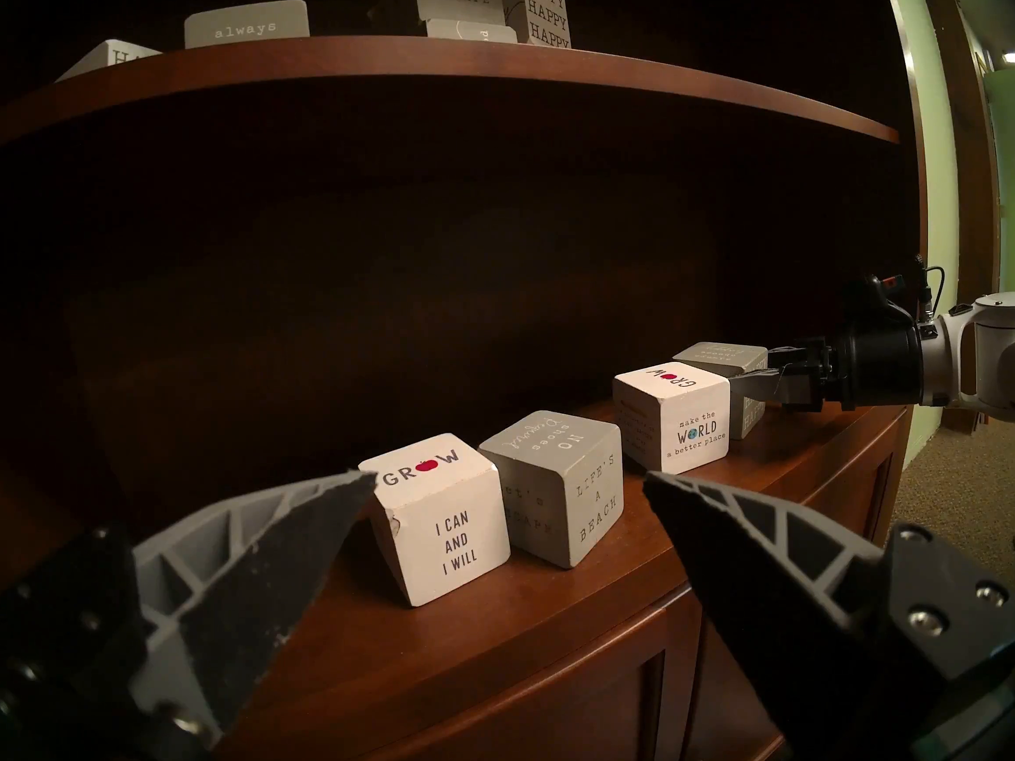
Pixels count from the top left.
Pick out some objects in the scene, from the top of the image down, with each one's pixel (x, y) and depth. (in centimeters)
1. white block: [434, 28], 28.0 cm
2. gray block: [727, 360], 40.4 cm
3. white block: [672, 417], 34.8 cm
4. white block: [561, 475], 25.6 cm
5. white block: [438, 522], 25.6 cm

